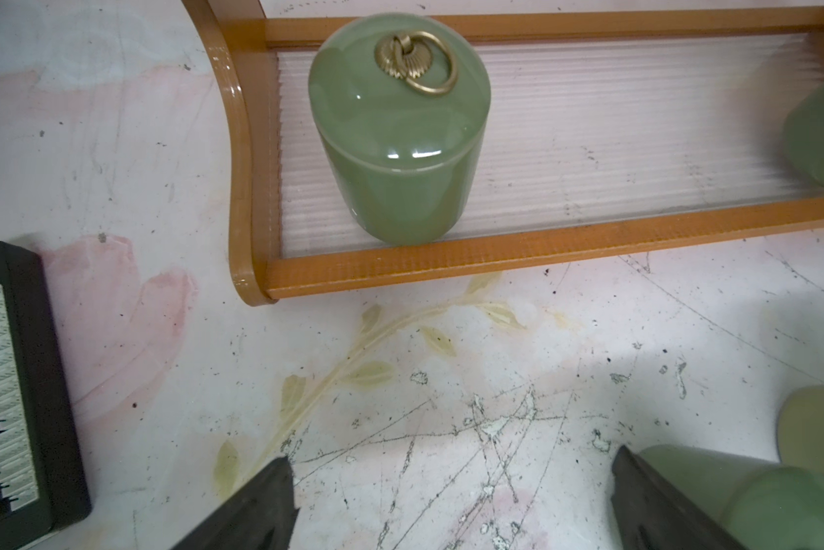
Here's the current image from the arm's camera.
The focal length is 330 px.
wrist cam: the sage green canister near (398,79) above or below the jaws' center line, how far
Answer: 9.7 cm up
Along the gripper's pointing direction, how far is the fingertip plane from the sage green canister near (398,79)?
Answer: approximately 7.9 cm
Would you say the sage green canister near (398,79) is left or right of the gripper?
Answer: left
